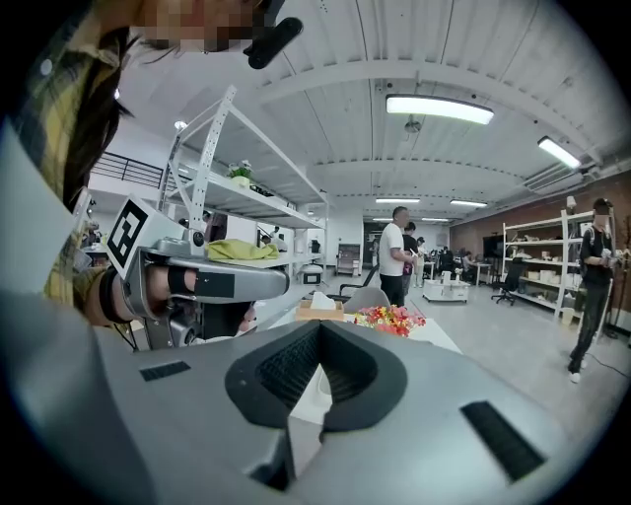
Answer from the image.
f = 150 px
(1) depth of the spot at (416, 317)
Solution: About 36.2 cm.
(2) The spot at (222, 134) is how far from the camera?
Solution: About 76.4 cm.
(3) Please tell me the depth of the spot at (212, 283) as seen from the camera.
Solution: About 9.6 cm.
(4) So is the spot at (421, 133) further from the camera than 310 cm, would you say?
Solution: No.
